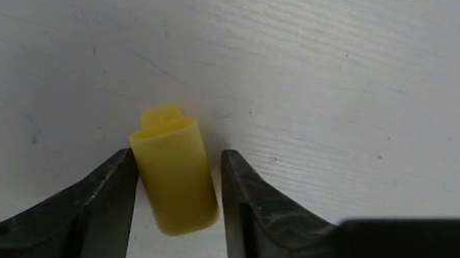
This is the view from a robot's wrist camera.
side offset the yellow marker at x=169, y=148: 2 mm left
